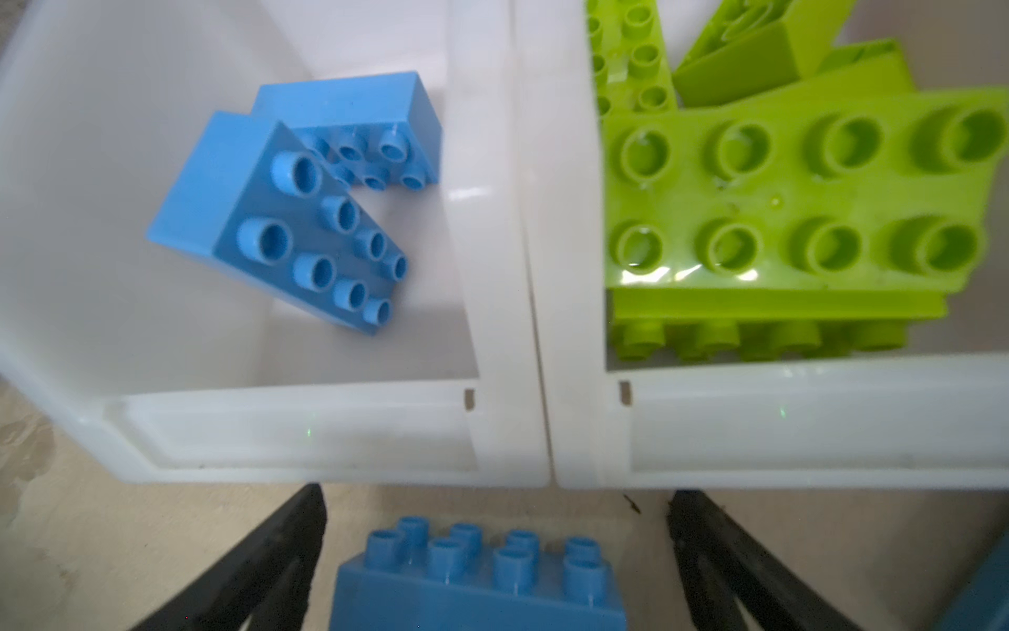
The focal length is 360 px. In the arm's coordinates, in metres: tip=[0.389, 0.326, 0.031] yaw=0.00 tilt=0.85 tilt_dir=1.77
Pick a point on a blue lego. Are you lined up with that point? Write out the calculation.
Blue lego: pixel (480, 579)
Where the gripper would land if lowered vertically: (505, 507)
Error right in the picture ≈ 0.000 m
Error up in the picture ≈ -0.010 m
Picture right, in the arm's axes = (cos(yaw), sin(yaw)) = (cos(0.00), sin(0.00)) = (1.000, 0.000)
Picture up, in the arm's axes = (-sin(yaw), cos(yaw)) = (0.000, 1.000)
Move = error right × picture right + error up × picture up = 0.000 × (1.000, 0.000) + (-0.010) × (0.000, 1.000) = (0.000, -0.010) m
New position = tip + move = (0.389, 0.326) + (0.000, -0.010) = (0.389, 0.316) m
Length of the move = √(0.000² + (-0.010)²) = 0.010 m
Lined up (within 0.02 m)? 0.010 < 0.02, so yes
